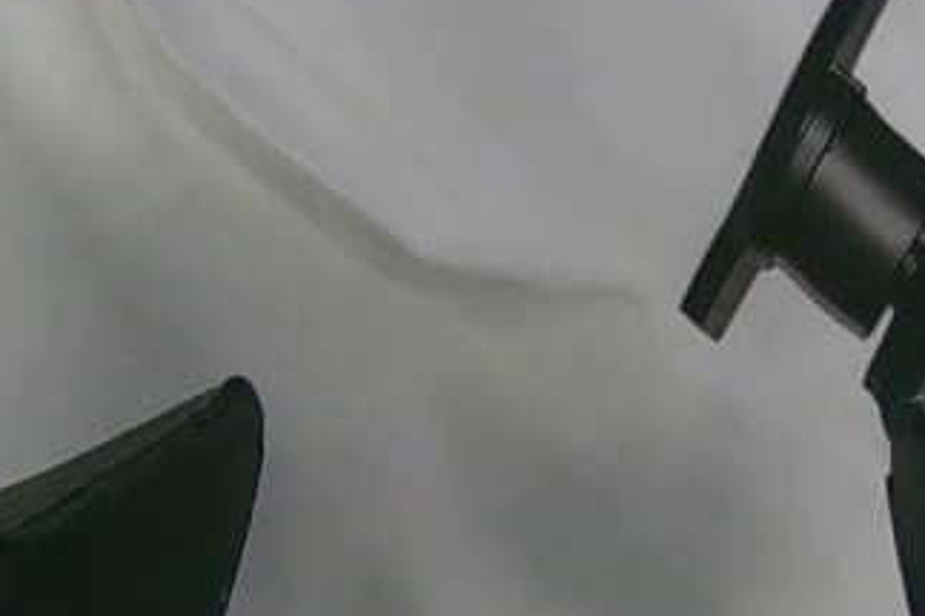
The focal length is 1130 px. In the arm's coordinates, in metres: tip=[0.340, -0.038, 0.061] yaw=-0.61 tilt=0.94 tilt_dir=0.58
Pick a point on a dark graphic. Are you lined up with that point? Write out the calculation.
Dark graphic: pixel (849, 184)
Spot straight below the gripper: (453, 382)
Error right in the image ~ 0.080 m
Error up in the image ~ 0.036 m
Image right, in the arm's axes = (cos(yaw), sin(yaw)) = (cos(-0.61), sin(-0.61)) = (0.820, -0.573)
Image up, in the arm's axes = (-sin(yaw), cos(yaw)) = (0.573, 0.820)
Move = error right * image right + error up * image up = 0.080 * (0.820, -0.573) + 0.036 * (0.573, 0.820) = (0.086, -0.016) m
New position = tip + move = (0.340, -0.038) + (0.086, -0.016) = (0.426, -0.054) m
Length of the move = sqrt(0.086**2 + (-0.016)**2) = 0.087 m
Lined up (within 0.02 m)? 0.087 >= 0.02, so no
